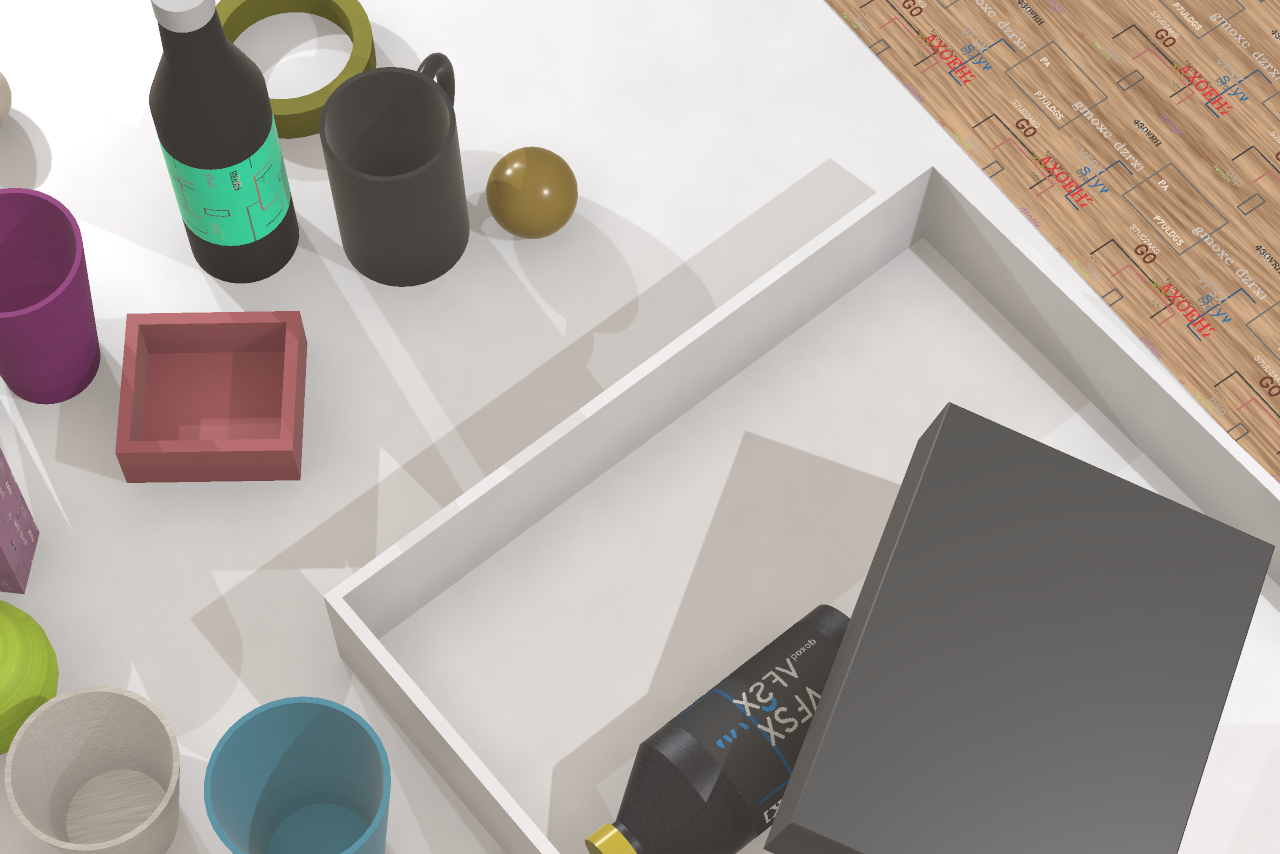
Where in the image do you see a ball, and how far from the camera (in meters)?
[532, 192], 1.557 meters

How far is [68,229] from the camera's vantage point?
1487 mm

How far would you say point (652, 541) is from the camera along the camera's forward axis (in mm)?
1509

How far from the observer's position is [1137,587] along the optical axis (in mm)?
1380

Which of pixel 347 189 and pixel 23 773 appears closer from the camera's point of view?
pixel 23 773

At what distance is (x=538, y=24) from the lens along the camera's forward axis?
1.66 meters

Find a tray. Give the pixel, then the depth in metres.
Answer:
(212, 397), 1.552 metres

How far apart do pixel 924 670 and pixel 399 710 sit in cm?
26.8

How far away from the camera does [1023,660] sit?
4.450 feet

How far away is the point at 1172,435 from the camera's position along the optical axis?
1.49 m

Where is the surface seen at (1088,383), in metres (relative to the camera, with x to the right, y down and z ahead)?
(0.236, -0.023, 1.532)

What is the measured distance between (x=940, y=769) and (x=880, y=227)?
336mm

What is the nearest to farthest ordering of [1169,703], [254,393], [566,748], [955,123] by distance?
[1169,703], [566,748], [254,393], [955,123]

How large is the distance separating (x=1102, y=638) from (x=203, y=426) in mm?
493

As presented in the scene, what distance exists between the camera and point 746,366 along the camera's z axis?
155.4 cm

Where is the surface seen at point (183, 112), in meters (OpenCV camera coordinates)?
(-0.228, -0.157, 1.454)

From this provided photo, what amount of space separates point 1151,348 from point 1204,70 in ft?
0.98

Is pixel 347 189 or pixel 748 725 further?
pixel 347 189

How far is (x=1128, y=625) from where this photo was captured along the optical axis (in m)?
1.37
